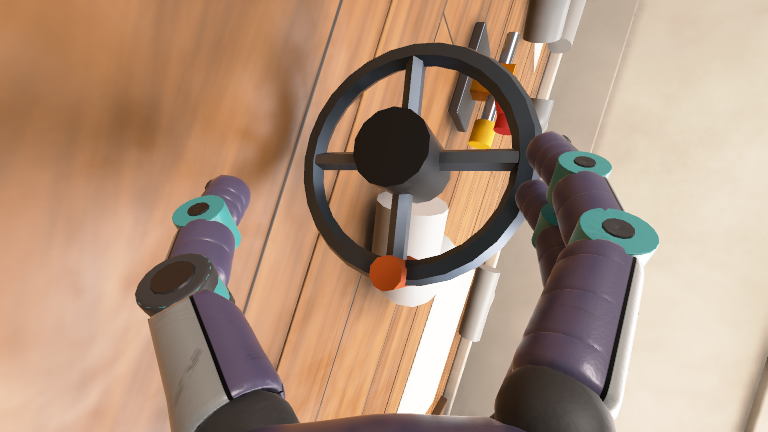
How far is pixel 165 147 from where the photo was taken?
0.123 m

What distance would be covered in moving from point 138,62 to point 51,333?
97 mm

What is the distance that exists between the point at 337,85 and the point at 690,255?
6.019ft

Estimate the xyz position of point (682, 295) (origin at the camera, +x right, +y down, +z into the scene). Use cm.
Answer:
(130.6, 34.8, 138.2)

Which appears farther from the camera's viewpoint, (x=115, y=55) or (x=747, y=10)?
(x=747, y=10)

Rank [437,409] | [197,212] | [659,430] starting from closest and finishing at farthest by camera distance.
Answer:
[197,212], [437,409], [659,430]

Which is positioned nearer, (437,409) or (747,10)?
(437,409)

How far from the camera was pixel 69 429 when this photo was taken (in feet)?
0.396

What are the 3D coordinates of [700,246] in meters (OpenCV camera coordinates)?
(1.382, 0.133, 1.378)

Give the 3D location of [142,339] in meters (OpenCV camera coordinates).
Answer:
(-0.104, 0.053, 0.136)

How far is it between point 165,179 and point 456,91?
354mm

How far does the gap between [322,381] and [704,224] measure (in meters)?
1.821

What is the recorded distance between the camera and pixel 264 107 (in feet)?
0.520

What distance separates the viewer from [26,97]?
8.8 centimetres

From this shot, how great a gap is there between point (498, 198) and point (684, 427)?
4.185 feet

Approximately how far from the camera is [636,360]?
4.646ft

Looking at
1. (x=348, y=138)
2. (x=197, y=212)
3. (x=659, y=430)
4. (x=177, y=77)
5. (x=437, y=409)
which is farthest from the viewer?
(x=659, y=430)

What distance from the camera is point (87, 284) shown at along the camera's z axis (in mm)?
113

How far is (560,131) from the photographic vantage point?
1610 millimetres

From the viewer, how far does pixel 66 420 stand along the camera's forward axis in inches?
4.69

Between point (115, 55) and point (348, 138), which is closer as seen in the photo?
point (115, 55)

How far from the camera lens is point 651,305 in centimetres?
141.9

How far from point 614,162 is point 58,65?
190.6 centimetres
